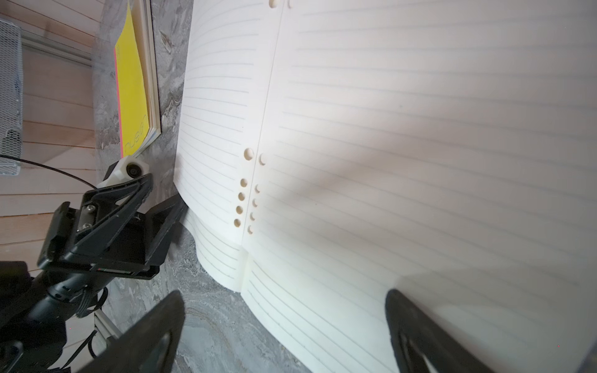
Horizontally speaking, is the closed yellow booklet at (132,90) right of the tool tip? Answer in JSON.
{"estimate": false}
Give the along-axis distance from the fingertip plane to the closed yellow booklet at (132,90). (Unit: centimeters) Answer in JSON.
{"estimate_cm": 30.4}
